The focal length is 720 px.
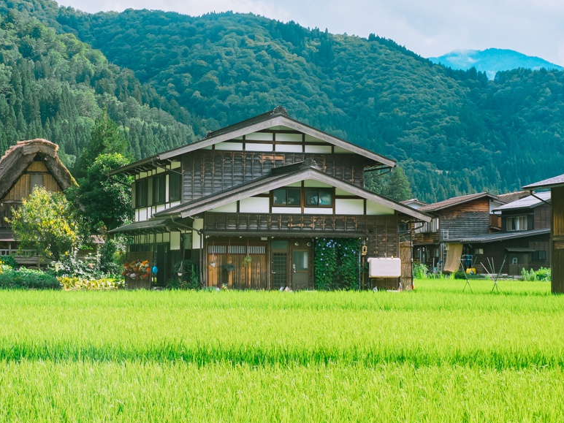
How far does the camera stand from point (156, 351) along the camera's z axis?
8.04 metres

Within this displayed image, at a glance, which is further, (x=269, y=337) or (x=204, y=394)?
(x=269, y=337)

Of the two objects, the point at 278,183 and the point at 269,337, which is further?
the point at 278,183

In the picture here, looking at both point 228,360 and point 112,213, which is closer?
point 228,360

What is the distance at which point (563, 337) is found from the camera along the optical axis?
31.5ft

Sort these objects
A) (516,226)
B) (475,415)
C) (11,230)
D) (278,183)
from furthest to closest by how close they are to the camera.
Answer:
(516,226) → (11,230) → (278,183) → (475,415)

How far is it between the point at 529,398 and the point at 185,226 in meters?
17.9

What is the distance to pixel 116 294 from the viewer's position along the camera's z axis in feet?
59.5

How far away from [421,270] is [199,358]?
39.5 m

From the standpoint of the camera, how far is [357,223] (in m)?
24.7

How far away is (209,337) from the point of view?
351 inches

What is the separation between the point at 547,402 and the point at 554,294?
16.8m

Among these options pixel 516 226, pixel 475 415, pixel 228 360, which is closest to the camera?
pixel 475 415

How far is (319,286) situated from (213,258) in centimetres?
380

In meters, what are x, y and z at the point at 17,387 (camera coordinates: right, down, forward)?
(-2.09, 1.39, 5.59)

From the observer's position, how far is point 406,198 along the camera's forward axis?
7911cm

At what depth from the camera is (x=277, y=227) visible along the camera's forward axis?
23542 millimetres

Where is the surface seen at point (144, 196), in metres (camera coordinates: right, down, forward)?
(-5.51, -0.61, 28.71)

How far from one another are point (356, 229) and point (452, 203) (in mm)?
30243

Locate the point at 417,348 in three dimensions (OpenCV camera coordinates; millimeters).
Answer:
(1540, 1560, 8417)

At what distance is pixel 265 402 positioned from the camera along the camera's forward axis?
5238 mm

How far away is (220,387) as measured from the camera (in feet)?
19.2

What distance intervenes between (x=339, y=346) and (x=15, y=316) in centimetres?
579
